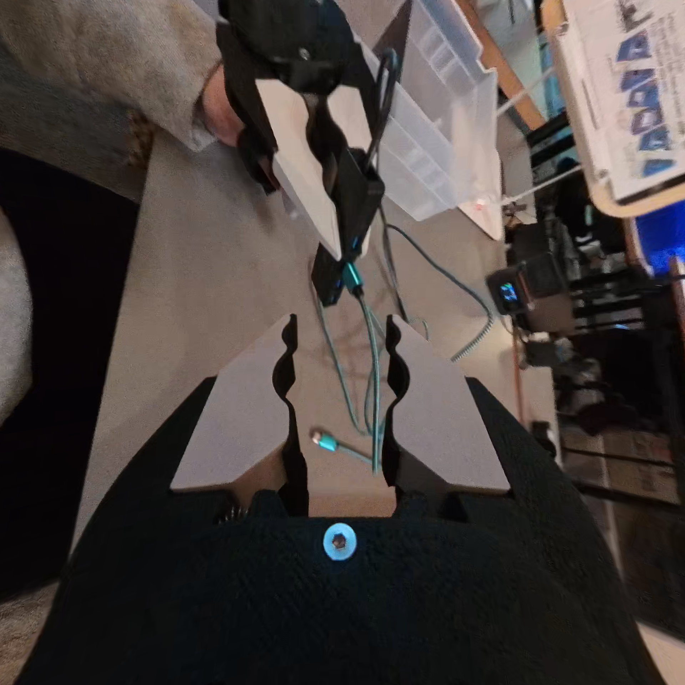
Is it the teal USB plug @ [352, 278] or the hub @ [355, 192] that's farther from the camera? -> the teal USB plug
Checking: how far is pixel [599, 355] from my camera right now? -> about 66.1 inches
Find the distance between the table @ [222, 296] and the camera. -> about 9.2 inches
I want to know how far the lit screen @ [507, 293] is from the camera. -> about 19.3 inches
